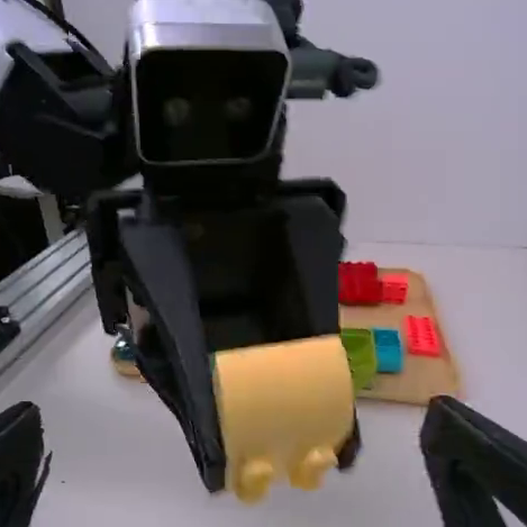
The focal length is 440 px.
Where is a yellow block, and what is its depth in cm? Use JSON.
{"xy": [283, 394], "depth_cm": 10.2}
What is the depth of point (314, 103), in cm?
69.2
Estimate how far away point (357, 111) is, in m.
0.68
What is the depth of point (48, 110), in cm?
22.3
